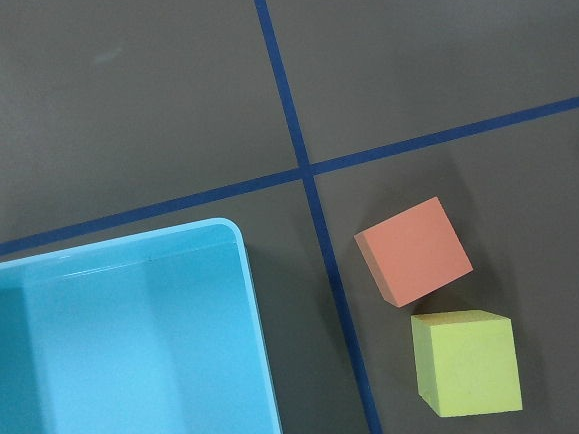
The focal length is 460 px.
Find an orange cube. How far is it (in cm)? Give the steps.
Location: (414, 254)
Endpoints: (395, 216), (431, 290)
Apparent size = √((431 - 395)² + (290 - 216)²) = 82 px
Real size ≈ 5.9 cm
Distance from the camera = focal length · real size / apparent size = 460 · 5.9 / 82 = 33.1 cm
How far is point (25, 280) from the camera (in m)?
0.359
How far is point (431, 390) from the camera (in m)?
0.345
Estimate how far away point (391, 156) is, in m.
0.408
